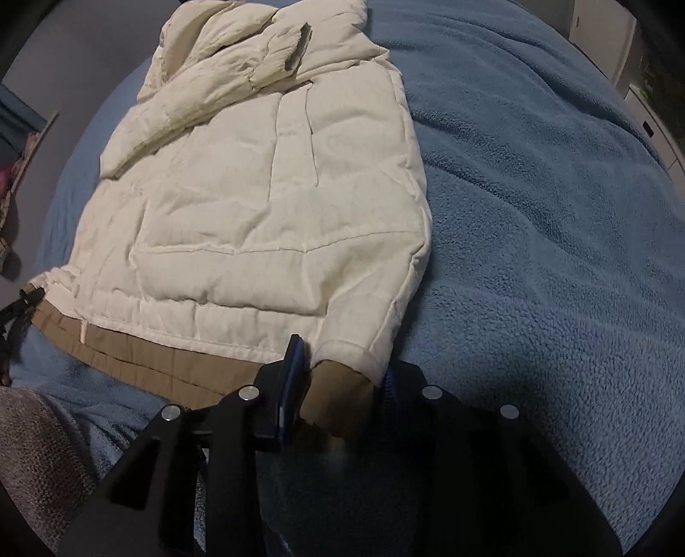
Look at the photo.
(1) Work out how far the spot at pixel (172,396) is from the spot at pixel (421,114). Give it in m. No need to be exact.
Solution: It's about 0.28 m.
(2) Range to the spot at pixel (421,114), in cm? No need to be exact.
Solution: 19 cm or so.
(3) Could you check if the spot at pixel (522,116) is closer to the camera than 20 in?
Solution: yes
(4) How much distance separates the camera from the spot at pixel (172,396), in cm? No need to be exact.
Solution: Its depth is about 13 cm.
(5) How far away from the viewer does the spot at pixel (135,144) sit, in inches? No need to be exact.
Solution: Looks like 10 in.
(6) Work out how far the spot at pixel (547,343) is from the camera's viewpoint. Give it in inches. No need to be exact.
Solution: The camera is 4 in from the spot at pixel (547,343).
